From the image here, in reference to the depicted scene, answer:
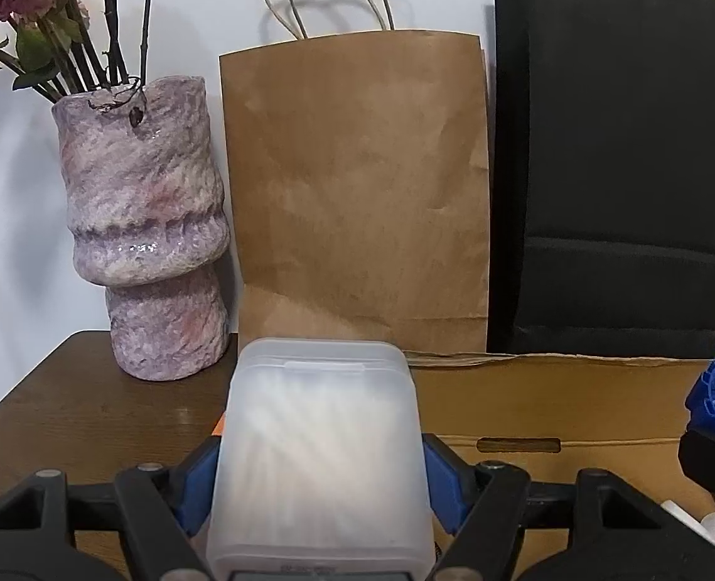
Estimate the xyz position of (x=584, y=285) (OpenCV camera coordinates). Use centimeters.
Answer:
(16.3, -0.6, 30.8)

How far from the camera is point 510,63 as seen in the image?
0.30 metres

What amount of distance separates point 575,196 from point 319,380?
233mm

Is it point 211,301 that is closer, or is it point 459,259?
point 459,259

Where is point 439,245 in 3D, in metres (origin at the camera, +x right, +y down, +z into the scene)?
(0.062, -0.034, 0.348)

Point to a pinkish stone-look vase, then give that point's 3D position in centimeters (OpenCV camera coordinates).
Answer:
(150,237), at (-14.9, -4.1, 31.7)

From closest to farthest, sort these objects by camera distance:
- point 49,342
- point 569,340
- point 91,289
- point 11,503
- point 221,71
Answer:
1. point 11,503
2. point 569,340
3. point 221,71
4. point 91,289
5. point 49,342

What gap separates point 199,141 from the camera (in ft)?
1.08

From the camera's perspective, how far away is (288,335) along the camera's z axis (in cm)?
38.7

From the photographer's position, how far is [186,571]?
0.06 metres

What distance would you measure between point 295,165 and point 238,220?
0.235 feet

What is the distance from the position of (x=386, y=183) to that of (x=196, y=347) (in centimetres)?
20.6

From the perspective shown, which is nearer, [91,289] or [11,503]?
[11,503]

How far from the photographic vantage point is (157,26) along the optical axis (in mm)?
362

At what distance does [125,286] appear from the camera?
0.33 metres

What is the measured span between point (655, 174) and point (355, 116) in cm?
22.2

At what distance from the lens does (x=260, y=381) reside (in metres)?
0.14

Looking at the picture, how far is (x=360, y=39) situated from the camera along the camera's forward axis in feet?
1.03
